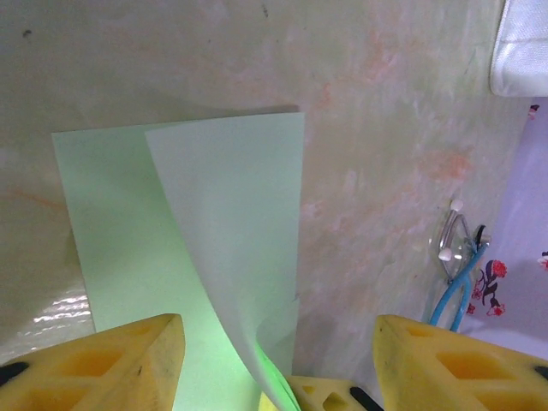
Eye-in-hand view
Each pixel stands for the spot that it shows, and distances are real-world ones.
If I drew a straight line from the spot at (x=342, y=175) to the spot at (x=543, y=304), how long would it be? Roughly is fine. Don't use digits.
twenty-four inches

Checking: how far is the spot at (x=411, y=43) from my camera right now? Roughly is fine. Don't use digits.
eight inches

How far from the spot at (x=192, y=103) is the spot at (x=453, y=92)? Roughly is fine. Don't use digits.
ten inches

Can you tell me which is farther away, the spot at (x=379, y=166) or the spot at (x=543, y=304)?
the spot at (x=543, y=304)

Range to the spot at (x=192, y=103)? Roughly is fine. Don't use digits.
four inches

